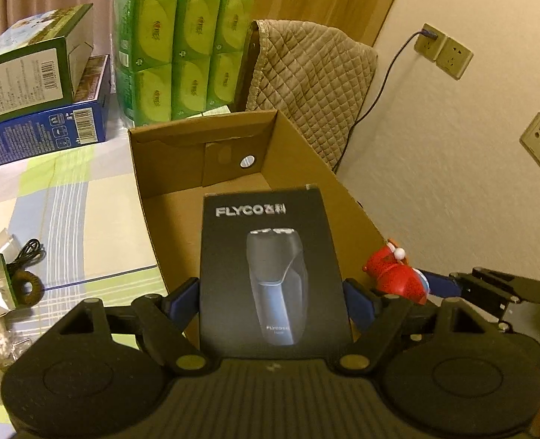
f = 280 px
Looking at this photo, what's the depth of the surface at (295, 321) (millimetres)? 119 millimetres.
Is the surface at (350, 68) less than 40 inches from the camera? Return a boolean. True
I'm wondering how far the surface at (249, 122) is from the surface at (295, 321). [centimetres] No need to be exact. 31 centimetres.
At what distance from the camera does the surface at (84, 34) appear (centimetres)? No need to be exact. 36 centimetres.
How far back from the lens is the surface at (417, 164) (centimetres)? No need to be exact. 70 centimetres.
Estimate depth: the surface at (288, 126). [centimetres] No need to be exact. 37 centimetres.
